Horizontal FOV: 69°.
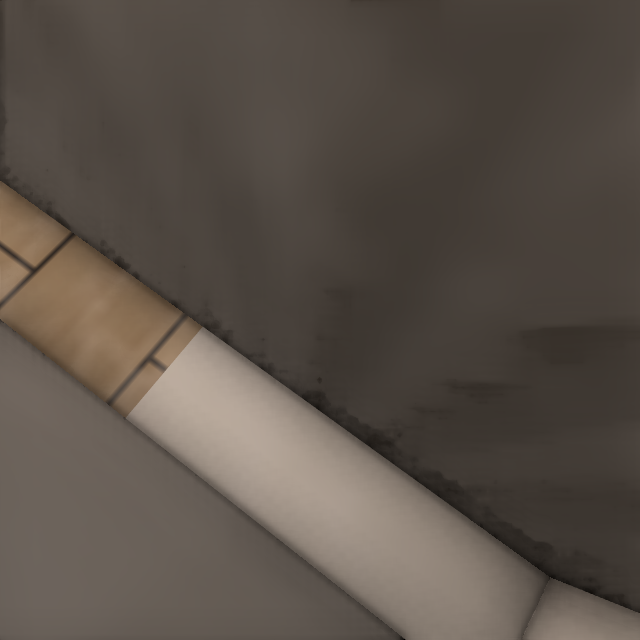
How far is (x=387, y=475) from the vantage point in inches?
14.95

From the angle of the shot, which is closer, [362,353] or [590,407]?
[590,407]

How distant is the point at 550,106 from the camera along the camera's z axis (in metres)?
0.056

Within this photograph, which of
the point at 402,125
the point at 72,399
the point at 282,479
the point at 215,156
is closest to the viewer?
the point at 402,125

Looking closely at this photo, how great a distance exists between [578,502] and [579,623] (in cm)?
19.9

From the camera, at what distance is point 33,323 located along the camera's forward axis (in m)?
0.411

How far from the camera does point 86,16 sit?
0.346 feet

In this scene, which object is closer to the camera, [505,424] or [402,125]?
[402,125]

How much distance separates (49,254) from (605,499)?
46.4 cm

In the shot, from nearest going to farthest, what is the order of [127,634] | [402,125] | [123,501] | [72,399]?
[402,125] < [127,634] < [123,501] < [72,399]

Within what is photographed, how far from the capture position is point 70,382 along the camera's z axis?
359 millimetres

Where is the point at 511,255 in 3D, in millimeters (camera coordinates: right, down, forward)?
(34, -12, 83)

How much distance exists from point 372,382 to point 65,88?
162mm

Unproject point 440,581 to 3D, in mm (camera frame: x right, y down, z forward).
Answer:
(93, 202, 356)

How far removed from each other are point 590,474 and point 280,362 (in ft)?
0.687

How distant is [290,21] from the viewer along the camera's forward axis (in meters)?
0.070

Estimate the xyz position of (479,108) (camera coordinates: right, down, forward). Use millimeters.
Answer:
(22, -29, 62)

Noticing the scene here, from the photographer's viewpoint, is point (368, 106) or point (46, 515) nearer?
point (368, 106)

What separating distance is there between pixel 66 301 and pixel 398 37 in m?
0.431

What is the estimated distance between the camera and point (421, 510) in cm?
37.2

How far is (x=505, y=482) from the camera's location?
212 millimetres

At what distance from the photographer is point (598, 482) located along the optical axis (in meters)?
0.144

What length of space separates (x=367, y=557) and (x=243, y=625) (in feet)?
0.771
